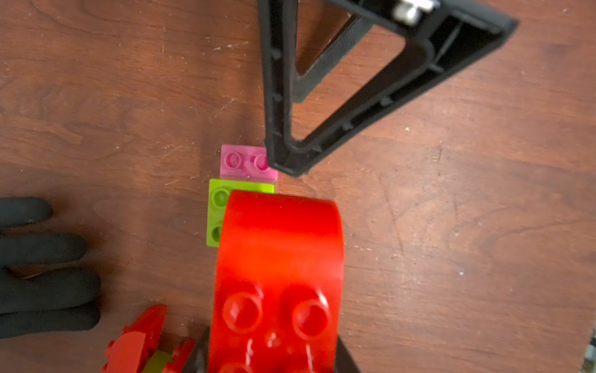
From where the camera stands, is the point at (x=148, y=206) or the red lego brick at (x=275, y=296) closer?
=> That's the red lego brick at (x=275, y=296).
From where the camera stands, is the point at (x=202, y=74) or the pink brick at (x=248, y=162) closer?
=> That's the pink brick at (x=248, y=162).
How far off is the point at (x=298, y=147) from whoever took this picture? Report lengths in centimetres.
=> Estimated at 12.3 cm.
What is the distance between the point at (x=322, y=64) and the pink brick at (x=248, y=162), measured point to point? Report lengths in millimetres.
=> It's about 68 mm.
